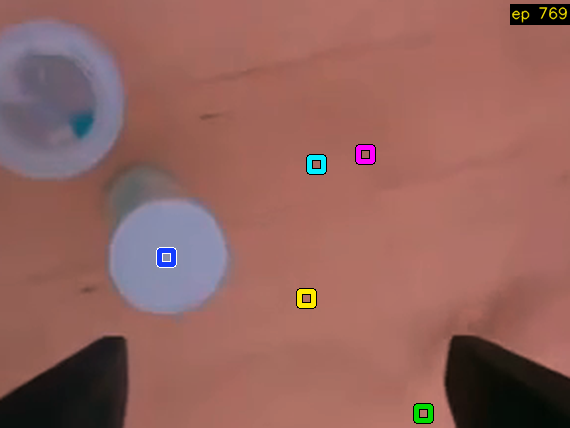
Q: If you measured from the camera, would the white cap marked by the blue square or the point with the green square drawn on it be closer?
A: The white cap marked by the blue square
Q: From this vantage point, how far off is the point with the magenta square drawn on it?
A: 8.5 in
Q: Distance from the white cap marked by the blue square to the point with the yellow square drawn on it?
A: 3.6 in
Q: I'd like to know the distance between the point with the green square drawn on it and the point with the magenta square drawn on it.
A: 4.2 in
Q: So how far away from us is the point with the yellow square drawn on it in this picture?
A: 8.8 in
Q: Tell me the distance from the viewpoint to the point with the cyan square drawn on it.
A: 8.3 in
